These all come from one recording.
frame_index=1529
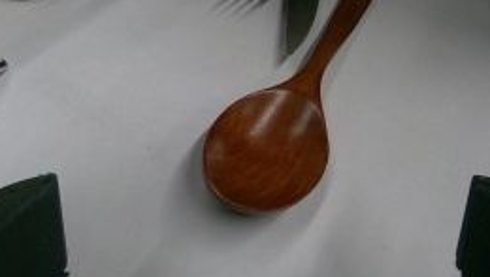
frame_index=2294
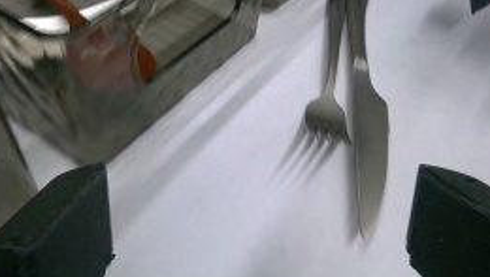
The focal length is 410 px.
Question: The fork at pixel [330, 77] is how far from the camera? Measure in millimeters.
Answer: 254 millimeters

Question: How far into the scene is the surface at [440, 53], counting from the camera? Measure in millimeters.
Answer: 293 millimeters

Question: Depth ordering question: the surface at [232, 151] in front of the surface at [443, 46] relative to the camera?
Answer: Yep

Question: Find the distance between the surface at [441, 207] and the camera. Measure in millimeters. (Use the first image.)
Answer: 158 millimeters

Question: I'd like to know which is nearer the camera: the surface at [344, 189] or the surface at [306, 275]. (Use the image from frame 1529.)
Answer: The surface at [306, 275]

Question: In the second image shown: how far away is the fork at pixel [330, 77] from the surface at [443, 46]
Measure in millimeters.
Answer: 103 millimeters

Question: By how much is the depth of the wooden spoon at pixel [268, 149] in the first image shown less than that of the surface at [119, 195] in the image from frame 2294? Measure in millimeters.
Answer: 48 millimeters

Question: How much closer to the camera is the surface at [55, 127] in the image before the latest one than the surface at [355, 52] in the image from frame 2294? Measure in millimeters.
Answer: 125 millimeters

